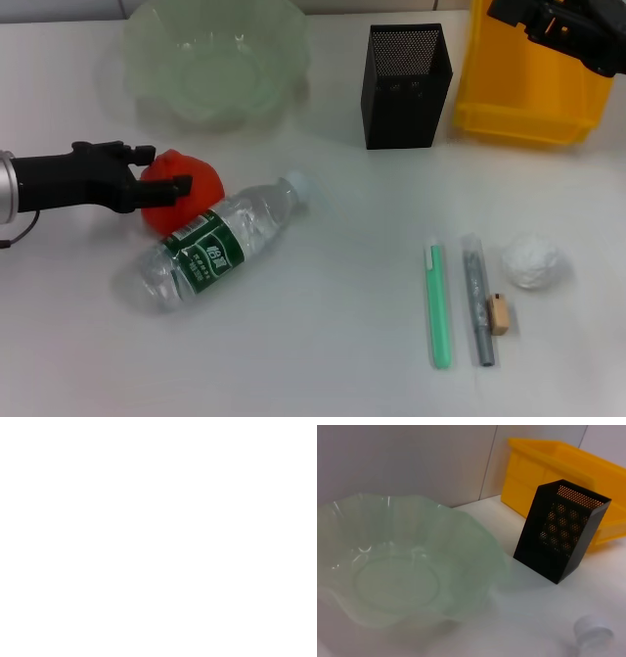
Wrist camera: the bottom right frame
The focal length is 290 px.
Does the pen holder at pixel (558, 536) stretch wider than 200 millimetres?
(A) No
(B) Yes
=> A
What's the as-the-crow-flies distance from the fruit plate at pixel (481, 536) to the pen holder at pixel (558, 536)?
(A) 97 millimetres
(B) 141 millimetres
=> A
